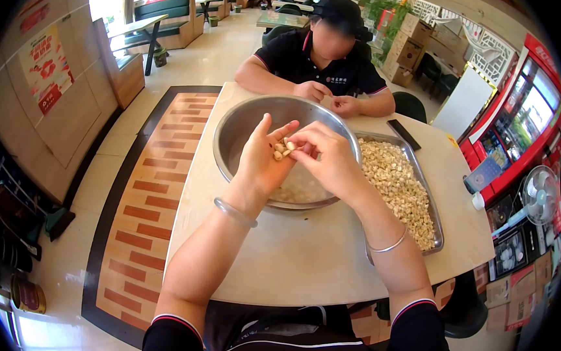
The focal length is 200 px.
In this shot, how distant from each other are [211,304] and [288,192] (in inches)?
17.02

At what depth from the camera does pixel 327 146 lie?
256 millimetres

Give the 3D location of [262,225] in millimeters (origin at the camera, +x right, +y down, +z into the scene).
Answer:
(-38, 104, 401)

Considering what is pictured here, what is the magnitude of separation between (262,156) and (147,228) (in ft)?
3.69

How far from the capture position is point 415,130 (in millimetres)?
688

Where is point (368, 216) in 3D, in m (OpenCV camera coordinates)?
(0.124, 0.057, 0.255)

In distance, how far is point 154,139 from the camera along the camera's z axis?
54.02 inches

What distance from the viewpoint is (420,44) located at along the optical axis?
1919 millimetres

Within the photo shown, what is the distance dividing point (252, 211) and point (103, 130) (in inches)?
81.00

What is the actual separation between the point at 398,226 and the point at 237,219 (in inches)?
9.08

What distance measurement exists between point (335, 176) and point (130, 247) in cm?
124.8

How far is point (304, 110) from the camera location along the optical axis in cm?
45.7

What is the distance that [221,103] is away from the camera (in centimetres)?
59.9

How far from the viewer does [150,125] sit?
2.74 meters

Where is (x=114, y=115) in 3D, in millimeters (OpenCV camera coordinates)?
(-1624, -608, 1395)

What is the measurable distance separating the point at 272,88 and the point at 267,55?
177 millimetres

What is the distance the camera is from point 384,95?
0.65m

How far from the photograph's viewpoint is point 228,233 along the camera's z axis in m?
0.25
